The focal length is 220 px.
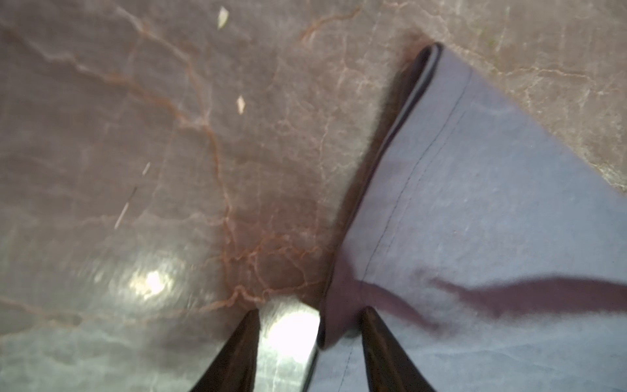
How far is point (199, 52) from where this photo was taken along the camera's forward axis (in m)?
0.082

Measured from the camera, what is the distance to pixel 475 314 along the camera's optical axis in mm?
112

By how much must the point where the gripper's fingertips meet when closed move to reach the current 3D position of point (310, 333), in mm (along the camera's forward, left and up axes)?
(12, 0, -12)

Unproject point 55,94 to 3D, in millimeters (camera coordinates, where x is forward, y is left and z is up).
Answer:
(72, 84, 31)

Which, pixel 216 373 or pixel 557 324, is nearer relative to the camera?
pixel 216 373

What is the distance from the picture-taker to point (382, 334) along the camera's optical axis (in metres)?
0.076

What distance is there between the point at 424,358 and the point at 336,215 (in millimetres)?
90

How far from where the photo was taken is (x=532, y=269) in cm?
12.3

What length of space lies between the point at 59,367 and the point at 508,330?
0.651ft

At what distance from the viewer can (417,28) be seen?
0.340 ft

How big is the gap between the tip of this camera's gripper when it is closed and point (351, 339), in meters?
0.027

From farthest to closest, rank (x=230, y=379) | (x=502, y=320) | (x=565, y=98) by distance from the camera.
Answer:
(x=565, y=98) → (x=502, y=320) → (x=230, y=379)

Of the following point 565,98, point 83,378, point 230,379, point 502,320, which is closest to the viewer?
point 230,379

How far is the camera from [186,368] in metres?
0.093

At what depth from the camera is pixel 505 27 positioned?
0.117m

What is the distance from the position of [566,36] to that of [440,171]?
0.120 m

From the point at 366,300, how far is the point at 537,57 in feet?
0.522

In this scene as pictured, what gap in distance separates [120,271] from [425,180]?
133 millimetres

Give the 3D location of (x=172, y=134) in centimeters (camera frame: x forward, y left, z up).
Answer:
(8.2, 5.2, 2.1)

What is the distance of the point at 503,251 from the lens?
0.117m

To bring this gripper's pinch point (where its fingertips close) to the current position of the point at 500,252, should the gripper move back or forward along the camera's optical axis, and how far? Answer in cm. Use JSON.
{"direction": "forward", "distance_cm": 2.3}

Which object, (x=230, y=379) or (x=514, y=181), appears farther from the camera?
(x=514, y=181)

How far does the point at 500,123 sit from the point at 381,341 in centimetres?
11.2

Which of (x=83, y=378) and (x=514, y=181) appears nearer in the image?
(x=83, y=378)

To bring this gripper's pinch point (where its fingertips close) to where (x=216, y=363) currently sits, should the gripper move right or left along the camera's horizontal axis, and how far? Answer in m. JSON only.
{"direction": "left", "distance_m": 0.028}

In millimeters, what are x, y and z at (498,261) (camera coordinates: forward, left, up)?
(117, -100, -33)

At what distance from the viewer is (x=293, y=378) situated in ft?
0.350
